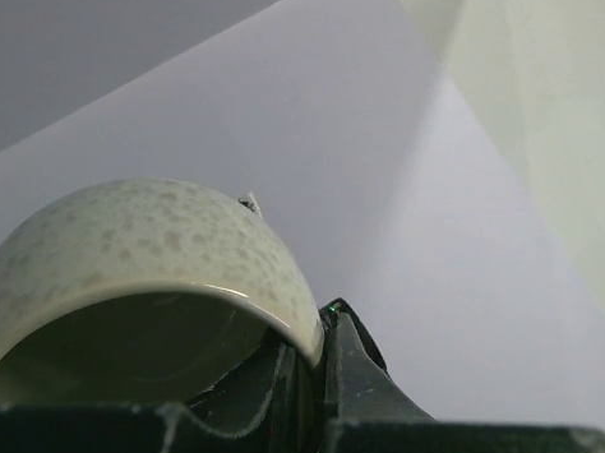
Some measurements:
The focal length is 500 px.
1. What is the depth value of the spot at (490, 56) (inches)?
36.9
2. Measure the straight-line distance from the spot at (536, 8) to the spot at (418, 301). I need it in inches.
25.3
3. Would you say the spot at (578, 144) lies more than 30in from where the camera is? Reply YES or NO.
YES
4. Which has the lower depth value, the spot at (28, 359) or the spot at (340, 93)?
spot at (28, 359)
